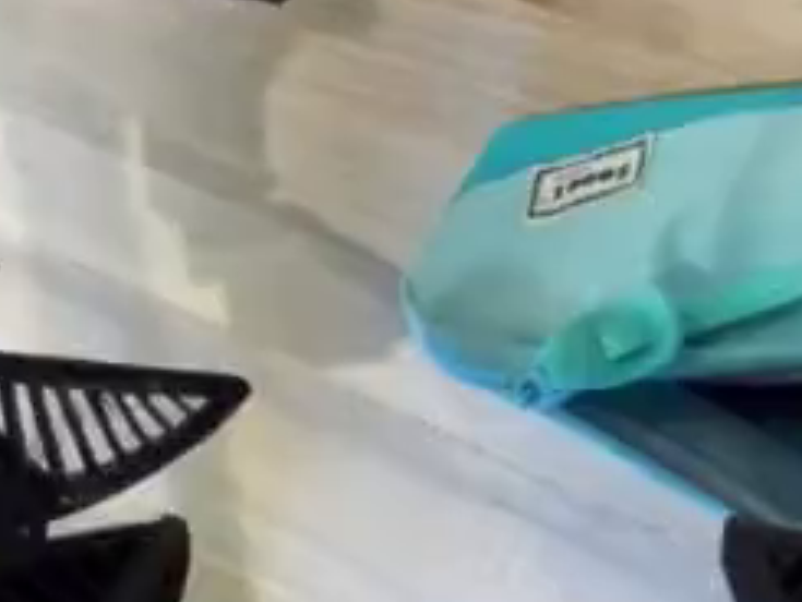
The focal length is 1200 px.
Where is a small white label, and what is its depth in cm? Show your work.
Location: (600, 175)
Edges: (532, 197), (647, 159)
Apparent size = √((647 − 532)² + (197 − 159)²) = 121 px
Physical size ≈ 3.1 cm
Distance = focal length × physical size ÷ apparent size = 1200 × 3.1 ÷ 121 = 30.7 cm
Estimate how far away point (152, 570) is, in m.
0.163
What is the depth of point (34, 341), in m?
0.470
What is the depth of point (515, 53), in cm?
34.4
